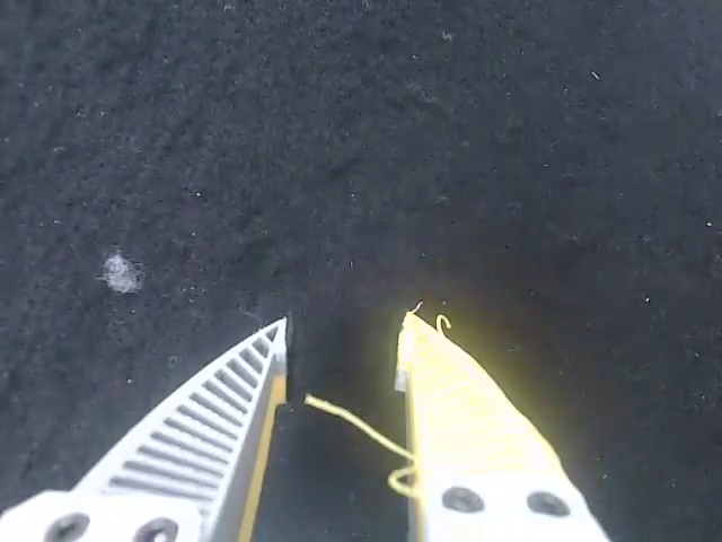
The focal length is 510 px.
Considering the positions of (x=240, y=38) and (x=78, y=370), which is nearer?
(x=78, y=370)

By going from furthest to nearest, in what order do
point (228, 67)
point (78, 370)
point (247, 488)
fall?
1. point (228, 67)
2. point (78, 370)
3. point (247, 488)

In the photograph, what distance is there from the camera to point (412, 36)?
20.0 cm

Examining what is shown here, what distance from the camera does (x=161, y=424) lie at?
9.6cm

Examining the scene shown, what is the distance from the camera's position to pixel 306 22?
0.629ft

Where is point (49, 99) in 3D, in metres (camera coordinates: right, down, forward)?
(-0.096, -0.052, 0.165)

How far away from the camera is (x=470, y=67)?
0.666ft

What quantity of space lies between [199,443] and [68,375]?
0.248 feet

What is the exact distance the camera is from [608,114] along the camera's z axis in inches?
8.34

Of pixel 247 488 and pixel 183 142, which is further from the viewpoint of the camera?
pixel 183 142

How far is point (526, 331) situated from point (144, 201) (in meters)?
0.14

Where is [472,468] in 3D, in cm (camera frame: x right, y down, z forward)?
(2.1, 3.4, 8.6)

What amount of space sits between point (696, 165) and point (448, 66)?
11.3 cm

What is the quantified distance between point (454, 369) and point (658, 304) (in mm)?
122

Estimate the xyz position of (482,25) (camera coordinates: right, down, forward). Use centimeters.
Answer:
(5.5, -9.7, 20.9)

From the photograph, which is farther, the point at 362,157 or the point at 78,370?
the point at 362,157

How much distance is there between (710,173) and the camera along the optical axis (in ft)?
0.70

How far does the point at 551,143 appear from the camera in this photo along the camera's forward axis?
0.663 feet

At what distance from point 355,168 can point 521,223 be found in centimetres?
6.5

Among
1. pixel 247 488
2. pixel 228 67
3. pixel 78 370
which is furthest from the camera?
pixel 228 67

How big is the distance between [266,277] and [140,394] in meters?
0.05

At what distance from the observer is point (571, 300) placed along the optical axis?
7.32 inches

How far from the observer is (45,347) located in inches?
5.79
